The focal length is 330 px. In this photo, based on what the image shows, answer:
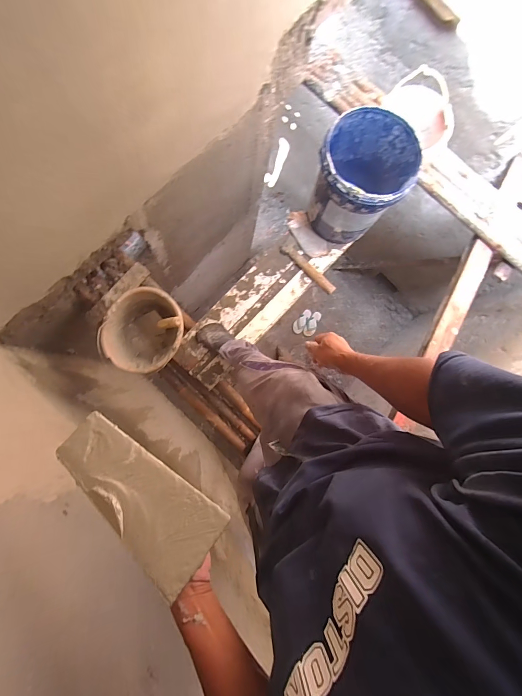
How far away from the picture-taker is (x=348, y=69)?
1.330 metres

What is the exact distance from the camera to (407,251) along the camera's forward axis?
2.213m

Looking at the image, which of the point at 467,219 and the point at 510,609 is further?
the point at 467,219

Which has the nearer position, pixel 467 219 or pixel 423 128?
pixel 423 128

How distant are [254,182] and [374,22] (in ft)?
2.638

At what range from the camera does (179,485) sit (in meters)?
0.440

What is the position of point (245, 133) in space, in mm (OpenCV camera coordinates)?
(-60, -811, 1228)

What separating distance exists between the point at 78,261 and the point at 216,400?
65.7 cm

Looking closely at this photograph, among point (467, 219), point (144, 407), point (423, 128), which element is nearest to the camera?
point (423, 128)

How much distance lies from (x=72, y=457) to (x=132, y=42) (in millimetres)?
782

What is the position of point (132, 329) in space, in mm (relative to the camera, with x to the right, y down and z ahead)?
(-466, -67, 1177)

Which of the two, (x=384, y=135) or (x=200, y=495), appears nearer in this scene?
(x=200, y=495)

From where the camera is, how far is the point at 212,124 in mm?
1031

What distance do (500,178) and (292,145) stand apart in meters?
1.369

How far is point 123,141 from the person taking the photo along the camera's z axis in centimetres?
80.7

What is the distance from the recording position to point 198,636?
38.0 centimetres

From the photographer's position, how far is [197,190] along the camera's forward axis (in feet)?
4.085

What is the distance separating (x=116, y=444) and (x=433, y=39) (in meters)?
1.807

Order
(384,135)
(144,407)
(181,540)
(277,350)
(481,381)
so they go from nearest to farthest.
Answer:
(481,381), (181,540), (384,135), (144,407), (277,350)

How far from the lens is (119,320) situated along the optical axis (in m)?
1.073

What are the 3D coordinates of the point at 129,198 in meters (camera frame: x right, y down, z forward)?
(-0.409, -0.464, 1.008)

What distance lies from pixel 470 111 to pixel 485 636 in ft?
6.146

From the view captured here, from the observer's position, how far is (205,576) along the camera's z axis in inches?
17.10
